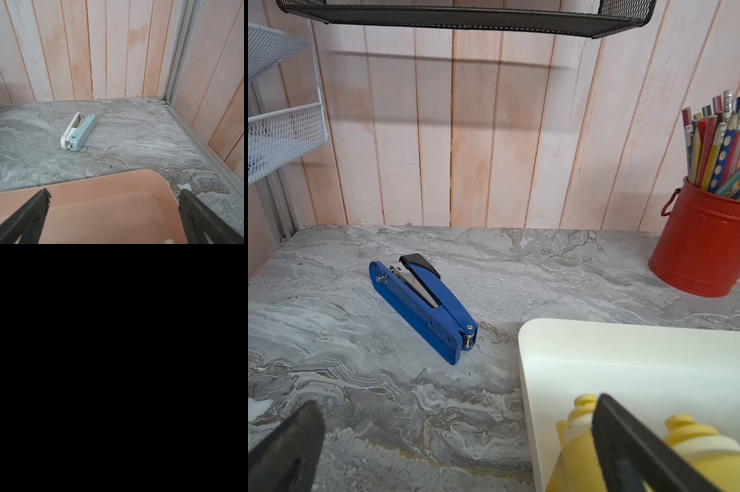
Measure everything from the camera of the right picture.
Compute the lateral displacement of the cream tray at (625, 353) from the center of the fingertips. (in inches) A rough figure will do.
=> Right: 6 inches
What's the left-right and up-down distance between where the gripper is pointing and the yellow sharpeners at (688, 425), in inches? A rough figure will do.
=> Right: 5 inches, down: 2 inches
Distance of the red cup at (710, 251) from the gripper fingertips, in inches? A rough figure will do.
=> Approximately 14 inches
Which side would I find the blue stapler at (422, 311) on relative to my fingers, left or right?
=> Left
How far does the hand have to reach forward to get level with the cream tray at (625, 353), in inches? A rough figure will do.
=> Approximately 5 inches
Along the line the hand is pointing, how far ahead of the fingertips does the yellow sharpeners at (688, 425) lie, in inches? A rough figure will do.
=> Approximately 1 inch
